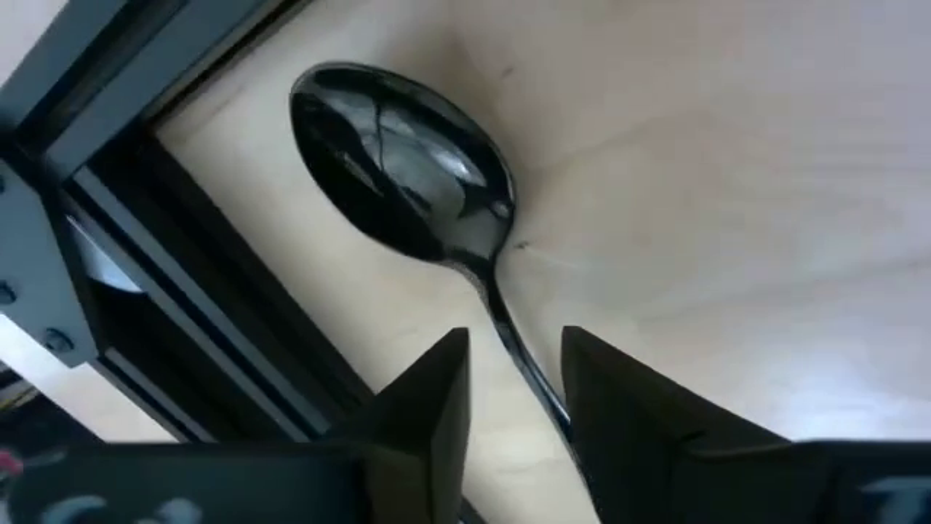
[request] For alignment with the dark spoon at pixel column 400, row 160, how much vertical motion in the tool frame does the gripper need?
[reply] 1.7 inches up
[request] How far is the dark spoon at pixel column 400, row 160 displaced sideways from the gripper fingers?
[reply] 0.9 inches to the left
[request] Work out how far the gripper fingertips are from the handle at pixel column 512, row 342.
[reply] 0.6 inches
